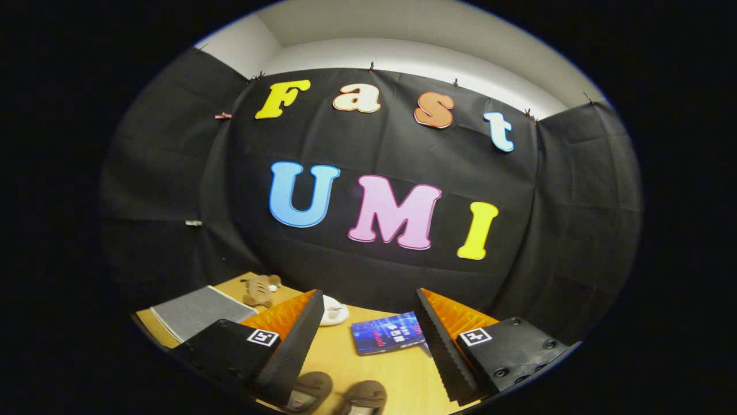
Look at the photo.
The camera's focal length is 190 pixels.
Query: depth from camera for the surface at (391, 76)
Options: 77.3 cm | 166.5 cm
Result: 77.3 cm
Query: How far is the surface at (301, 192) from the surface at (391, 76)?
Options: 87.6 cm | 167.3 cm | 319.3 cm
Result: 87.6 cm
Query: From the camera, how far is the surface at (301, 192)?
Options: 40.9 cm | 80.6 cm | 10.6 cm | 20.8 cm
Result: 80.6 cm
Query: what is distance of the surface at (470, 247) to the camera
Options: 159.5 cm | 78.7 cm
Result: 78.7 cm
Query: Judge whether the surface at (406, 137) lies more than 200 cm away from the camera.
Options: Yes | No
Result: No
Query: is the surface at (378, 73) closer than 60 cm to the camera
Options: No | Yes
Result: No
Query: Looking at this photo, what's the depth of the surface at (493, 154)?
Options: 24.0 cm | 76.7 cm | 42.9 cm
Result: 76.7 cm
Query: If you measured straight from the surface at (406, 137) to the surface at (317, 267) with a ruler, what would you get?
Options: 26.9 cm | 46.2 cm | 15.7 cm | 79.2 cm
Result: 79.2 cm
